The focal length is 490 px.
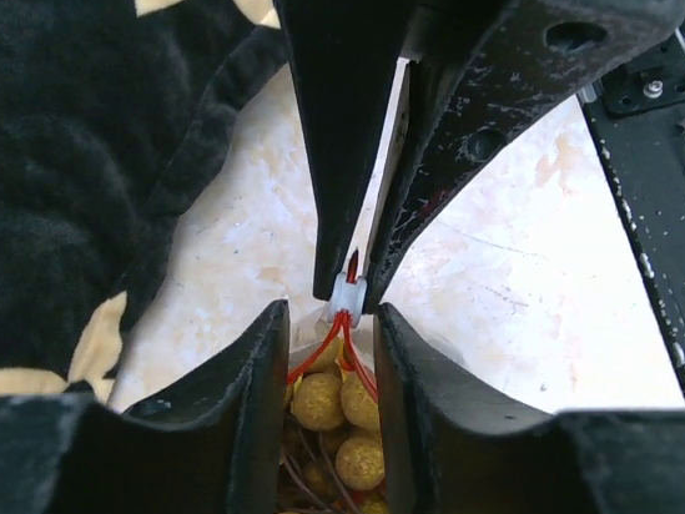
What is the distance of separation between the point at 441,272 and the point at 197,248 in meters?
0.210

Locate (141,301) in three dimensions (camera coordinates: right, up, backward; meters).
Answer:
(-0.158, -0.035, -0.379)

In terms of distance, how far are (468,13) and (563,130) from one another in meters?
0.372

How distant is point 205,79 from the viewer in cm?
37.7

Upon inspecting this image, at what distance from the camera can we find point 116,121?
1.079 ft

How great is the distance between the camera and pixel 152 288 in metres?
0.381

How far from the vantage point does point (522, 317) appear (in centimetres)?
36.1

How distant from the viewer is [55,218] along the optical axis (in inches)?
12.54

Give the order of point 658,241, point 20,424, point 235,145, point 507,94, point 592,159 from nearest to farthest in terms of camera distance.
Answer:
point 20,424 → point 507,94 → point 658,241 → point 592,159 → point 235,145

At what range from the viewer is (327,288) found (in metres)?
0.149

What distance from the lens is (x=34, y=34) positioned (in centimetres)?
29.2

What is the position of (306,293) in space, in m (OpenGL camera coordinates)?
(-0.030, -0.030, -0.396)

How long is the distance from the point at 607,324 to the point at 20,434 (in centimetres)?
38.1

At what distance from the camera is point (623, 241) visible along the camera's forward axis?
36.5cm

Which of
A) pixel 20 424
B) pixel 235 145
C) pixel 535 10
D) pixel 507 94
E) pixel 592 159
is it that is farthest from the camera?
pixel 235 145

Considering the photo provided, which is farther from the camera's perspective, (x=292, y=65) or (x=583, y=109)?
(x=583, y=109)

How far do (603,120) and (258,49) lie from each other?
0.286m

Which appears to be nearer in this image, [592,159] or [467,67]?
[467,67]

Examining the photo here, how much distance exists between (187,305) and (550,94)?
0.375 metres

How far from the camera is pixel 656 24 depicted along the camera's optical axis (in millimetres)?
62

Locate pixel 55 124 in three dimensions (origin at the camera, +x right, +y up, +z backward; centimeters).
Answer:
(-18.3, 8.5, -30.3)

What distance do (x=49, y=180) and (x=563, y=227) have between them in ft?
1.202

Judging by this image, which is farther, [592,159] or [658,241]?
[592,159]
